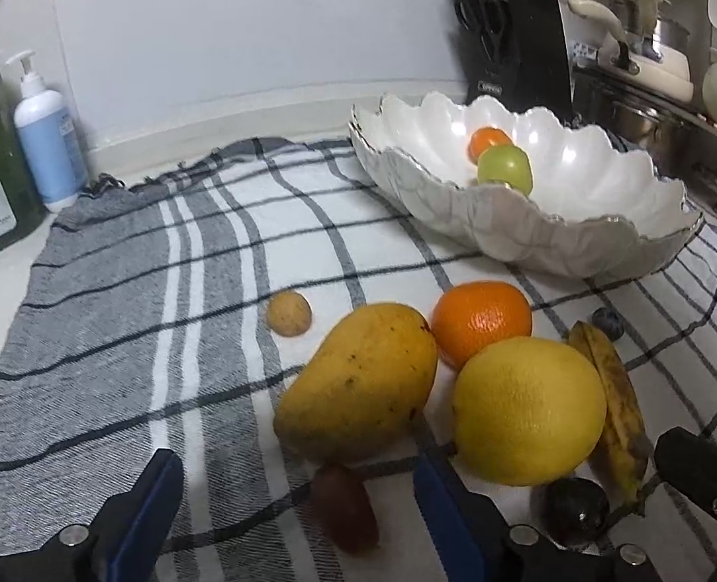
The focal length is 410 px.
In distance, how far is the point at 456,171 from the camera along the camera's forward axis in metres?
0.37

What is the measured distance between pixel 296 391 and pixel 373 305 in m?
0.05

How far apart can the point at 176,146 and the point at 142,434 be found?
0.38 metres

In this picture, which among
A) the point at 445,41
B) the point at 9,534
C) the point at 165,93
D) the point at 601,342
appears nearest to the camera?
the point at 9,534

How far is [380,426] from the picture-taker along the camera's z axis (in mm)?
134

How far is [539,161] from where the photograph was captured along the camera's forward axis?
15.08 inches

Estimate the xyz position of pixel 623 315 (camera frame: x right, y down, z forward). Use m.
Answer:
(0.175, 0.009, 0.227)

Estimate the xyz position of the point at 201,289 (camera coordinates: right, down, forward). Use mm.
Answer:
(-93, -2, 232)

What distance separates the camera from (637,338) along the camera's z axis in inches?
8.30

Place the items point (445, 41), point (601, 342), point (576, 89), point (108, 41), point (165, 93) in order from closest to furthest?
point (601, 342)
point (108, 41)
point (165, 93)
point (445, 41)
point (576, 89)

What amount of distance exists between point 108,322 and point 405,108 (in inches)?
12.58

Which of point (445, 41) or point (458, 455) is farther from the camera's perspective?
point (445, 41)

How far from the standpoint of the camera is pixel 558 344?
13.5cm

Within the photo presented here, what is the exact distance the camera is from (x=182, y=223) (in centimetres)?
30.1

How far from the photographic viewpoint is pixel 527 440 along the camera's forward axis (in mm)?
114

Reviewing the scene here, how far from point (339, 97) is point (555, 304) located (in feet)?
1.27

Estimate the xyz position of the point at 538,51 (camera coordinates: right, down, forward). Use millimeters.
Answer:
(245, -319, 432)

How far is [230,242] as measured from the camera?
0.28 m

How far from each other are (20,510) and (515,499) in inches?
8.21

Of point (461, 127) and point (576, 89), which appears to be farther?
point (576, 89)

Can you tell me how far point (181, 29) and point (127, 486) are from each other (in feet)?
1.50

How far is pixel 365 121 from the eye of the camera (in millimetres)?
315

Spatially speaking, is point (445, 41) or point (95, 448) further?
point (445, 41)
